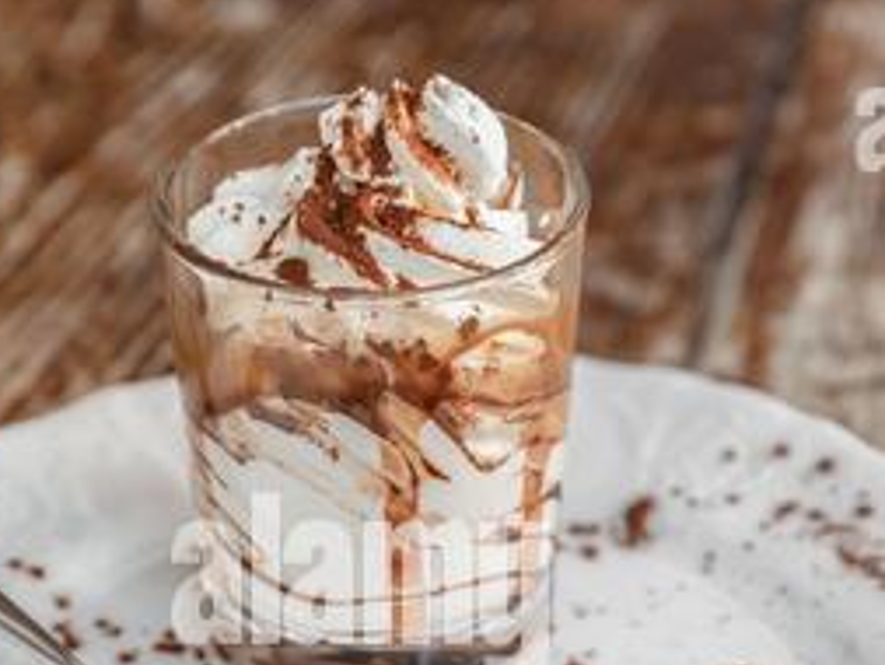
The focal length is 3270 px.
The longest measurement of the glass rim is around 3 in.
The camera sees the tiramisu dessert at a depth of 19 in.
Measured end to end, the whipped cream swirl is approximately 2 in.
In camera coordinates, the whipped cream swirl has a depth of 20 in.
